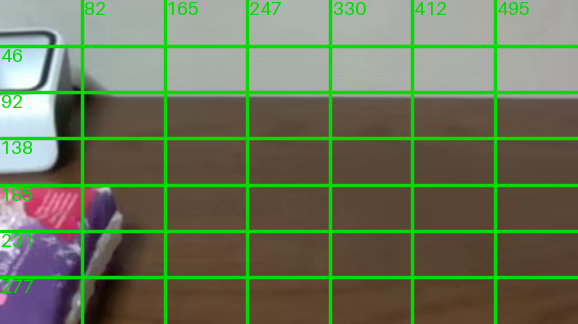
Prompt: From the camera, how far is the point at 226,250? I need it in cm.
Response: 39.4

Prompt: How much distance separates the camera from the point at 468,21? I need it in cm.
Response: 58.5

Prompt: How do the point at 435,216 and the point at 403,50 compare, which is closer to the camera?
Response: point at 435,216

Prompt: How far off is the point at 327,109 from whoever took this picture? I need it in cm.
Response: 59.6

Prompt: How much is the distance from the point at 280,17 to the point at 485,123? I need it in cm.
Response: 21.6

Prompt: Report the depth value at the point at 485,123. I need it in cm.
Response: 57.5

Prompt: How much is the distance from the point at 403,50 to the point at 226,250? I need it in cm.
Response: 30.3

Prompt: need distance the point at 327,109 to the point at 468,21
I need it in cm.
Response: 15.3

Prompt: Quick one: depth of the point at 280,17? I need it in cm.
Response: 57.7

